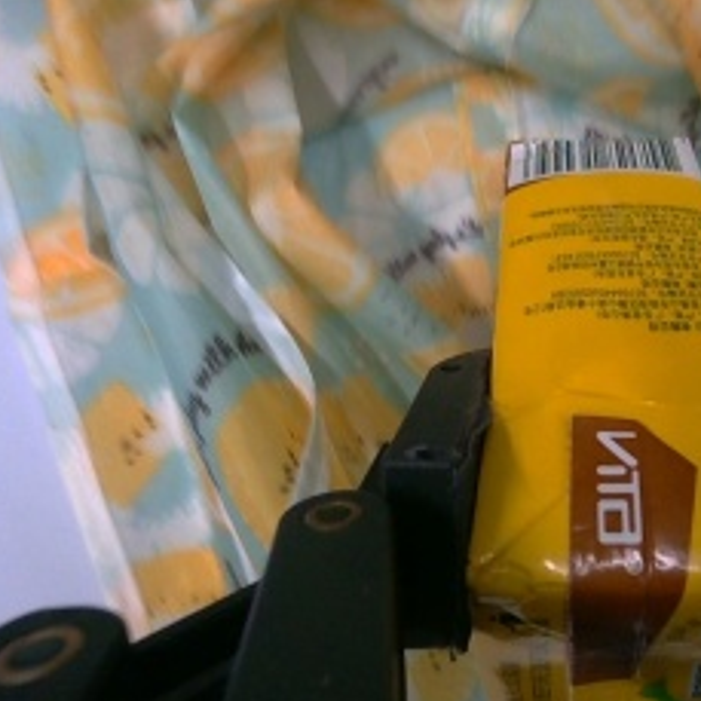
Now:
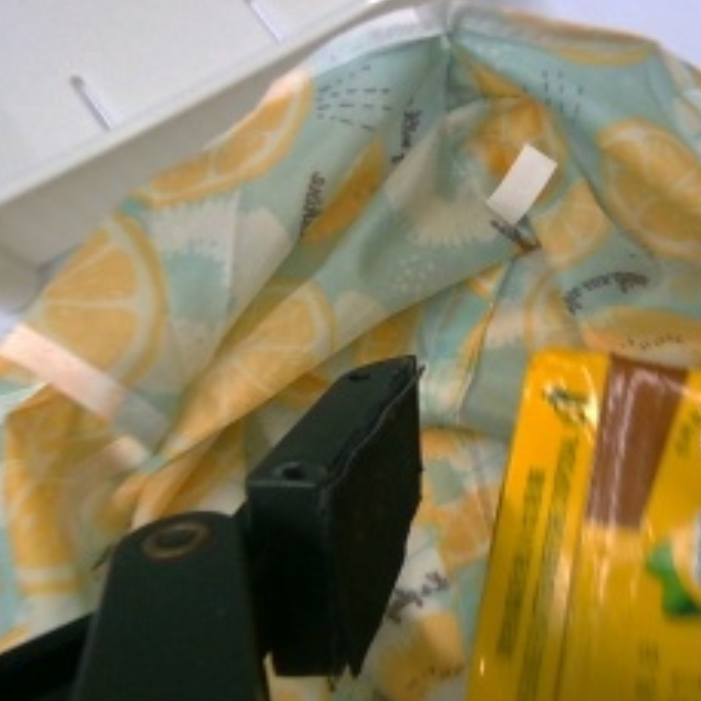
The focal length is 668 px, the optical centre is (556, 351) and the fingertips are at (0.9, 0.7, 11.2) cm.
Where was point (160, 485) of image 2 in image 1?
[206, 51]
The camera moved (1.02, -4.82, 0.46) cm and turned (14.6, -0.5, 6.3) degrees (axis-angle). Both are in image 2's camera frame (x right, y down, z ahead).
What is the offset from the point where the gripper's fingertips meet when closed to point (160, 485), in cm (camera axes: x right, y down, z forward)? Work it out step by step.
Same point in image 1: (206, 51)
Lens distortion: small
With the camera's turn undone = (206, 51) rotated by (-14.6, 0.5, -6.3) degrees = (217, 275)
Parallax in y = 275 - 485 = -210 px
Pixels from centre = 275 - 351 = -76 px
Depth = (focal length * move down - pixels from centre * move ahead) / parallax = (668 * (-4.82) - (-76) * 0.46) / (-210) = (-3219.76 - (-34.96)) / (-210) = -3184.8 / (-210) = 15.2 cm
Right of the camera = (x - centre x) * depth / focal length = (160 - 556) * 15.2 / 668 = -9.0 cm
Down from the camera = (y - centre y) * depth / focal length = (485 - 351) * 15.2 / 668 = 3.0 cm
Offset = (right, down, depth) - fingertips = (-9.0, 3.0, 15.2) - (0.9, 0.7, 11.2) = (-9.9, 2.3, 4.0) cm
Between the fingers? no
